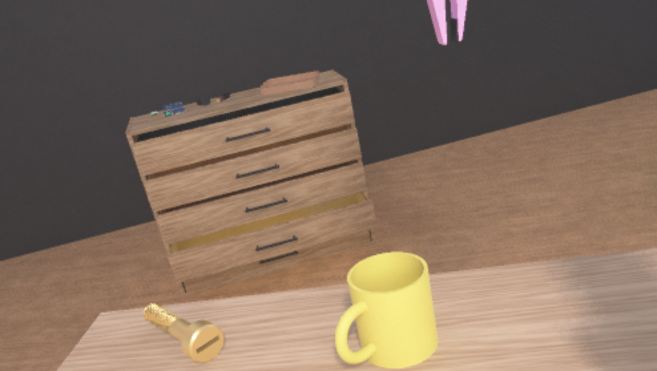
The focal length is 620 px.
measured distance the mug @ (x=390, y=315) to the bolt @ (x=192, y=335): 0.19 m
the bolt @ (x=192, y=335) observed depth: 0.56 m
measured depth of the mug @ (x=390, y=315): 0.50 m
